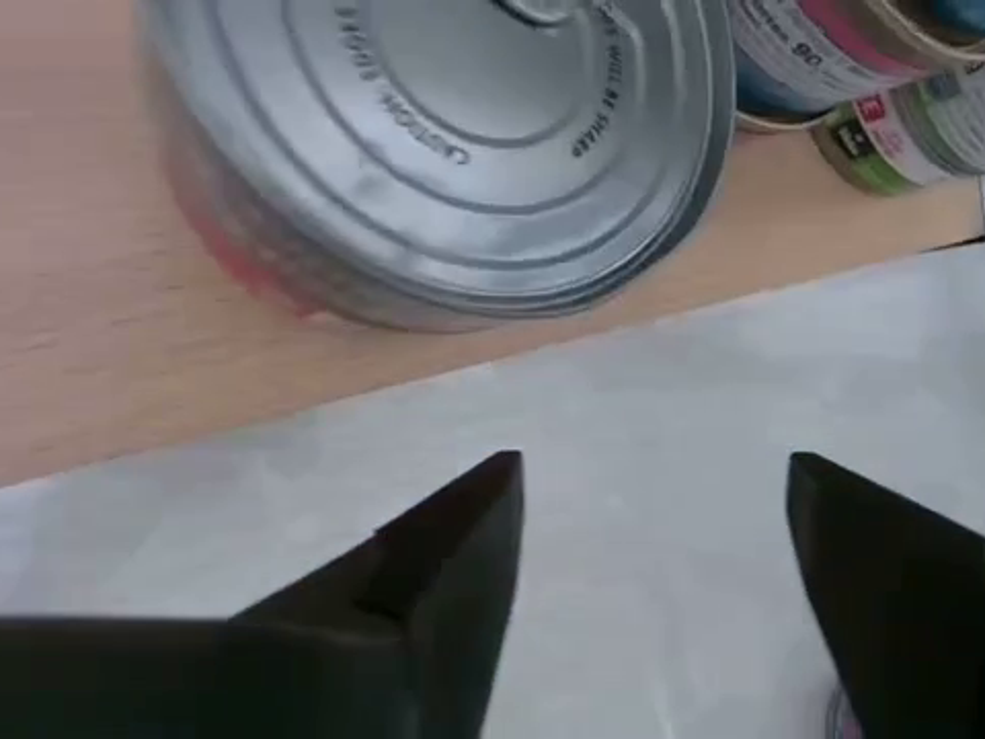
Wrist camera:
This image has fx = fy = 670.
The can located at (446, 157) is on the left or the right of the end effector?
Left.
